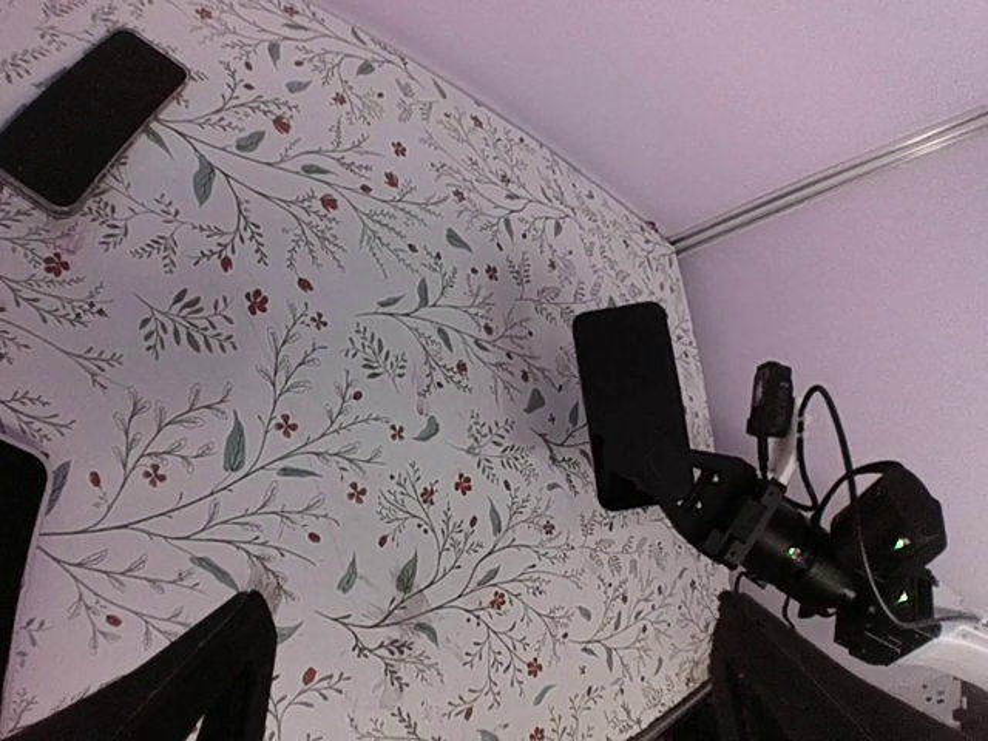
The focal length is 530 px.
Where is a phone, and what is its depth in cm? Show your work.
Position in the image: (625, 355)
Edge pixels: (619, 307), (648, 503)
Span in pixels = sqrt((648 - 619)**2 + (503 - 307)**2) = 198 px
Real span ~ 15.0 cm
Distance = focal length * real span / span in pixels = 530 * 15.0 / 198 = 40.2 cm
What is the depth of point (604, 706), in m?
0.428
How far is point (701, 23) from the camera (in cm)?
47.6
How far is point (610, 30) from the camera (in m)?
0.491
